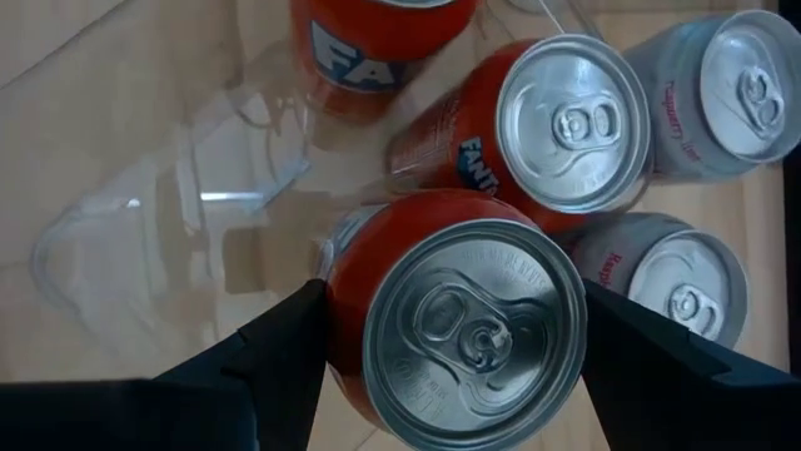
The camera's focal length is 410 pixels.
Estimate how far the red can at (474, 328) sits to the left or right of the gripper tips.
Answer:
Right 5 millimetres.
